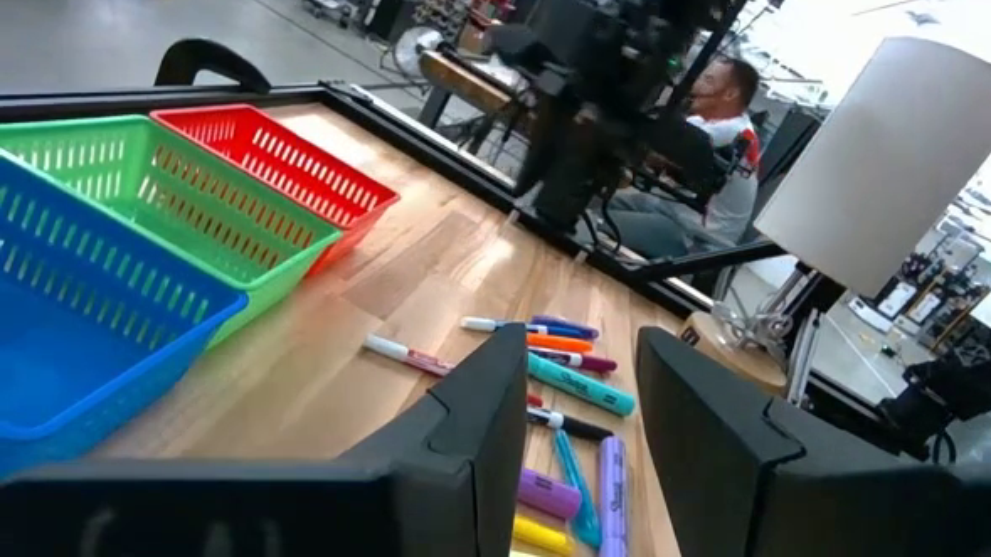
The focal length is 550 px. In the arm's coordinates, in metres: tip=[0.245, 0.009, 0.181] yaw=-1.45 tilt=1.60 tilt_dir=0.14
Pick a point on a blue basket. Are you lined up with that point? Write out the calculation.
Blue basket: at (113, 312)
Where the gripper would land if it went straight down: below the picture
Gap right in the picture ~ -0.165 m
Gap up in the picture ~ 0.147 m
Picture right, in the arm's axes = (cos(yaw), sin(yaw)) = (cos(-1.45), sin(-1.45)) = (0.121, -0.993)
Picture up, in the arm's axes = (-sin(yaw), cos(yaw)) = (0.993, 0.121)
Move = gap right * picture right + gap up * picture up = -0.165 * (0.121, -0.993) + 0.147 * (0.993, 0.121) = (0.126, 0.182) m
Target = tip + move = (0.245, 0.009) + (0.126, 0.182) = (0.371, 0.191) m
Length of the move = sqrt(0.126**2 + 0.182**2) = 0.221 m
Lined up (within 0.02 m)? 0.221 >= 0.02, so no
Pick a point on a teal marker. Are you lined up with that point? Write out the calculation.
Teal marker: at (556, 374)
Where the gripper would land if it went straight down: below the picture
Gap right in the picture ~ 0.090 m
Gap up in the picture ~ 0.298 m
Picture right, in the arm's axes = (cos(yaw), sin(yaw)) = (cos(-1.45), sin(-1.45)) = (0.121, -0.993)
Picture up, in the arm's axes = (-sin(yaw), cos(yaw)) = (0.993, 0.121)
Move = gap right * picture right + gap up * picture up = 0.090 * (0.121, -0.993) + 0.298 * (0.993, 0.121) = (0.307, -0.053) m
Target = tip + move = (0.245, 0.009) + (0.307, -0.053) = (0.552, -0.044) m
Length of the move = sqrt(0.307**2 + (-0.053)**2) = 0.312 m
Lined up (within 0.02 m)? 0.312 >= 0.02, so no
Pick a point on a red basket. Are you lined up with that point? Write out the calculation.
Red basket: at (233, 128)
Where the gripper would land if it went straight down: below the picture
Gap right in the picture ~ -0.239 m
Gap up in the picture ~ 0.359 m
Picture right, in the arm's axes = (cos(yaw), sin(yaw)) = (cos(-1.45), sin(-1.45)) = (0.121, -0.993)
Picture up, in the arm's axes = (-sin(yaw), cos(yaw)) = (0.993, 0.121)
Move = gap right * picture right + gap up * picture up = -0.239 * (0.121, -0.993) + 0.359 * (0.993, 0.121) = (0.328, 0.281) m
Target = tip + move = (0.245, 0.009) + (0.328, 0.281) = (0.573, 0.290) m
Length of the move = sqrt(0.328**2 + 0.281**2) = 0.432 m
Lined up (within 0.02 m)? 0.432 >= 0.02, so no
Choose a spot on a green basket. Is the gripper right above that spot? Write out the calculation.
Green basket: at (177, 194)
Where the gripper would land if it went straight down: below the picture
Gap right in the picture ~ -0.212 m
Gap up in the picture ~ 0.259 m
Picture right, in the arm's axes = (cos(yaw), sin(yaw)) = (cos(-1.45), sin(-1.45)) = (0.121, -0.993)
Picture up, in the arm's axes = (-sin(yaw), cos(yaw)) = (0.993, 0.121)
Move = gap right * picture right + gap up * picture up = -0.212 * (0.121, -0.993) + 0.259 * (0.993, 0.121) = (0.232, 0.242) m
Target = tip + move = (0.245, 0.009) + (0.232, 0.242) = (0.477, 0.251) m
Length of the move = sqrt(0.232**2 + 0.242**2) = 0.335 m
Lined up (within 0.02 m)? 0.335 >= 0.02, so no
